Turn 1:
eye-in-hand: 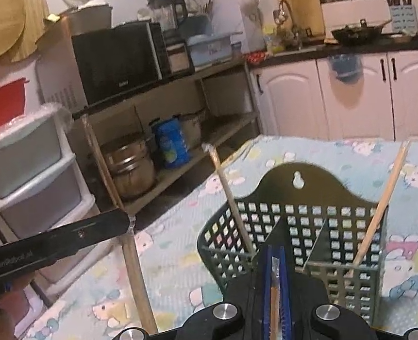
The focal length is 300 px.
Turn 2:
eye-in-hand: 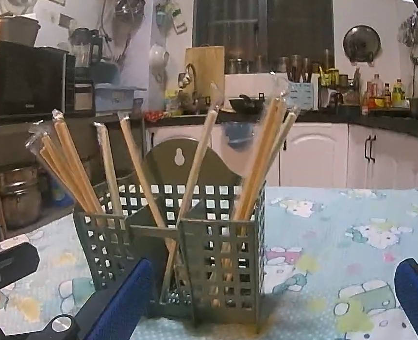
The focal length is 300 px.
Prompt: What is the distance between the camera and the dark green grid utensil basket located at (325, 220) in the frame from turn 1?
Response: About 274 millimeters

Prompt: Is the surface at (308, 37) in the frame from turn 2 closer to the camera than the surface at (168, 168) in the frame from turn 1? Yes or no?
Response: No

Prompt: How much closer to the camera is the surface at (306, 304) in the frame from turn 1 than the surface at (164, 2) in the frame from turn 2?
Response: 2010 millimeters

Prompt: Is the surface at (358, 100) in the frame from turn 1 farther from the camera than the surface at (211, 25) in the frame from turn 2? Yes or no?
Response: No

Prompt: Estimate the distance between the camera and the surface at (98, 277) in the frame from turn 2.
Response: About 279 millimeters

